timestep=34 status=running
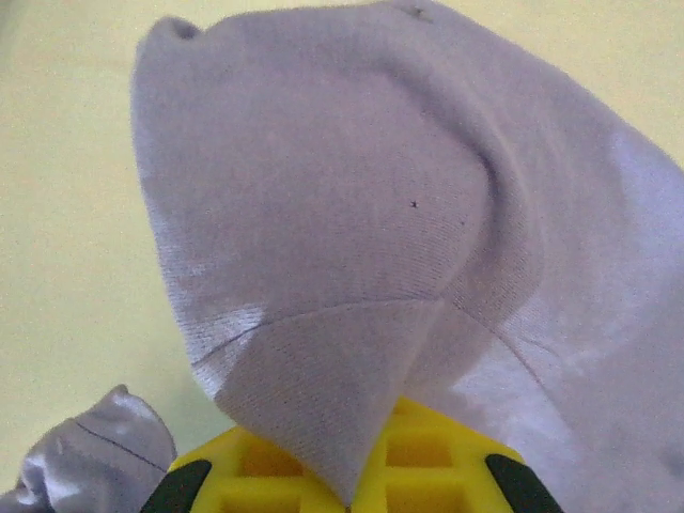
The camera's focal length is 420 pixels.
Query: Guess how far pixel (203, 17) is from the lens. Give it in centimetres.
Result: roughly 21.7 centimeters
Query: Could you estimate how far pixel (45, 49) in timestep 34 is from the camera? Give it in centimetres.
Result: roughly 22.2 centimeters
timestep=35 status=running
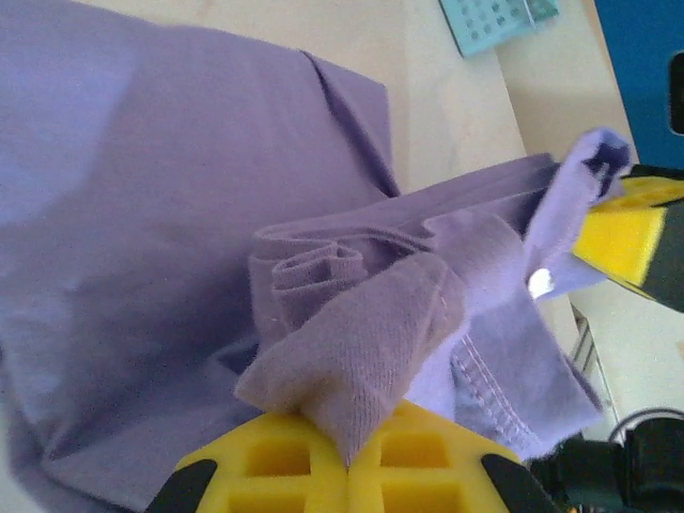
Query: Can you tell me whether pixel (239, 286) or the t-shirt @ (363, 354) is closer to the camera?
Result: the t-shirt @ (363, 354)
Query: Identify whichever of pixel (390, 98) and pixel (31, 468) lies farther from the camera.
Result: pixel (390, 98)
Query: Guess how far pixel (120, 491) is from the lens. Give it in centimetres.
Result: roughly 13.3 centimeters
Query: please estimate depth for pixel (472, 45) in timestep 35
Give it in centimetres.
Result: roughly 48.4 centimeters
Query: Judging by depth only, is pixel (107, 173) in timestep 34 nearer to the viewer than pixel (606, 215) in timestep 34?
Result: no
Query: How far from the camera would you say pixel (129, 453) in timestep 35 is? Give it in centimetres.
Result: roughly 14.1 centimeters
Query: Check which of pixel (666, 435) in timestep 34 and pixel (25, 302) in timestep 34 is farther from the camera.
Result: pixel (25, 302) in timestep 34
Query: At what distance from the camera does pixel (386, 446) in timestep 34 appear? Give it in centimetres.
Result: roughly 7.0 centimeters
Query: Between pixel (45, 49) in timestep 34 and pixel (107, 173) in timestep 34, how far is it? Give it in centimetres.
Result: roughly 7.7 centimeters
